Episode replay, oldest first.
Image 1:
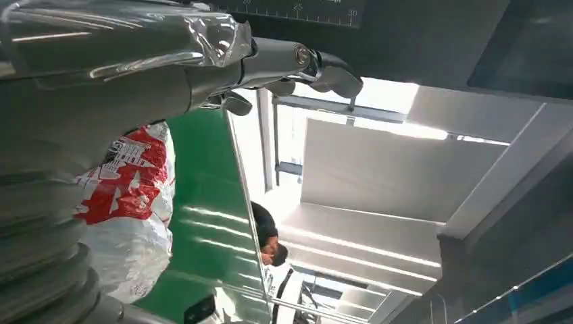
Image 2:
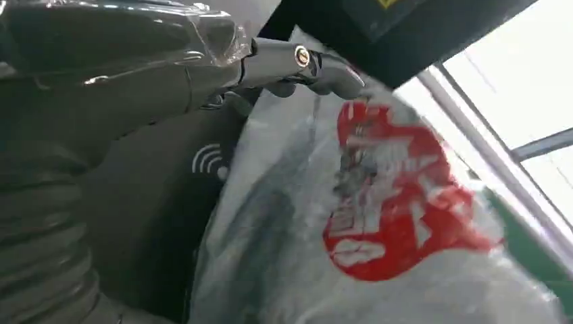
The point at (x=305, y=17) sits twelve inches from the camera.
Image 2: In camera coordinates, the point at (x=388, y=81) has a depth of twelve inches.
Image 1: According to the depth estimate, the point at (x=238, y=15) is twelve inches from the camera.
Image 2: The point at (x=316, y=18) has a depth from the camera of twelve inches.
